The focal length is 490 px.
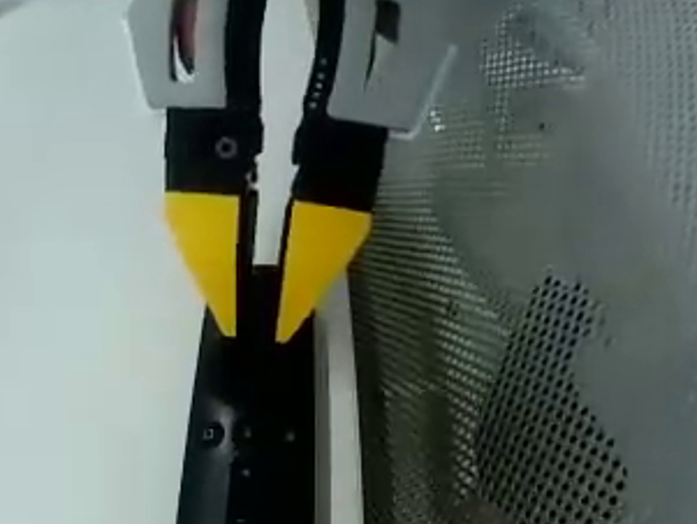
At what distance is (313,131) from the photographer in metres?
0.123

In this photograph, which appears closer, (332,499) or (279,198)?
(332,499)

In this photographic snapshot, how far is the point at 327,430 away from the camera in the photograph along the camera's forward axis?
14.9 centimetres

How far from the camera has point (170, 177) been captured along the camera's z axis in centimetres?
12.4

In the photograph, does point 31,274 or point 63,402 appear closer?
point 63,402

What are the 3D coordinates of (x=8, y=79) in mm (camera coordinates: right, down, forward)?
(-268, -170, 317)

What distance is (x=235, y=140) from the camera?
0.123 metres

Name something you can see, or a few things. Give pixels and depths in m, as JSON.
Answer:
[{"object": "black remote", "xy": [244, 504], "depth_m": 0.119}]

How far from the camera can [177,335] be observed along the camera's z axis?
0.169m

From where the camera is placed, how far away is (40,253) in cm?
18.7

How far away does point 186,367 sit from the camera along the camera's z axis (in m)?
0.160

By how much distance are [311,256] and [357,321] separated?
76 mm

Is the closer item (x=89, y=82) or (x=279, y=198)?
(x=279, y=198)

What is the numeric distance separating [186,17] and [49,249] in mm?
133

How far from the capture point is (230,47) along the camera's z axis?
0.380ft

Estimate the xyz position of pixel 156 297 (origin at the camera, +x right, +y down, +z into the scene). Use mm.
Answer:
(-74, 13, 180)

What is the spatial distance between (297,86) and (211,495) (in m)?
0.278

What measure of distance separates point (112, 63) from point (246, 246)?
299mm
